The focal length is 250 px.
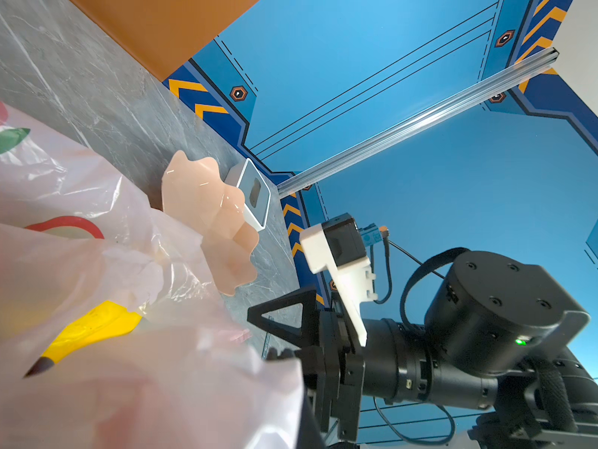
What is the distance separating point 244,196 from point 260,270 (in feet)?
0.64

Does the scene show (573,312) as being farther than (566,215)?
No

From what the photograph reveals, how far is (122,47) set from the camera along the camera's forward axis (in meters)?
0.48

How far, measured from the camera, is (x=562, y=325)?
16.8cm

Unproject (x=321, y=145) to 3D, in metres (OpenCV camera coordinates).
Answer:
(0.079, -0.268, 0.912)

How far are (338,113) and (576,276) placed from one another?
71.4 cm

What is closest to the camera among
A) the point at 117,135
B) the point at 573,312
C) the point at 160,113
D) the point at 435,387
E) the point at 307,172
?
the point at 573,312

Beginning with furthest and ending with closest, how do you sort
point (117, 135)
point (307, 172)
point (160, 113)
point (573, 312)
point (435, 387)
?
point (307, 172), point (160, 113), point (117, 135), point (435, 387), point (573, 312)

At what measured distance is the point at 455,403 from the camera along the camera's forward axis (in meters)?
0.20

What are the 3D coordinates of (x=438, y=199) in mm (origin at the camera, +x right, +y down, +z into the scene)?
(440, -74, 831)

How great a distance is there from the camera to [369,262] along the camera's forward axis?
197 millimetres

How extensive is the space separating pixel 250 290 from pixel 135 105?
16.32 inches

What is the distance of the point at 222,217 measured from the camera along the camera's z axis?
0.53 m

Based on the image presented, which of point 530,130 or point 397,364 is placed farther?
point 530,130

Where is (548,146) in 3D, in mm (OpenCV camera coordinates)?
(687, -202, 743)

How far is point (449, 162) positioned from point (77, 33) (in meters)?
0.97

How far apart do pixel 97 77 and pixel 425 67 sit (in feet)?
2.56

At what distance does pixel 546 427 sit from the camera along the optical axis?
0.19 meters

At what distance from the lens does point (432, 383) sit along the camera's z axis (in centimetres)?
20.0

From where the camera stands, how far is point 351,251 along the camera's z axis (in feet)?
0.64

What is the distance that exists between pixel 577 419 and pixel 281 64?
2.270 feet

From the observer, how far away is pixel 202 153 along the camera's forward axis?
58.8 centimetres

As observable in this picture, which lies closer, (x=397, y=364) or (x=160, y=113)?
(x=397, y=364)
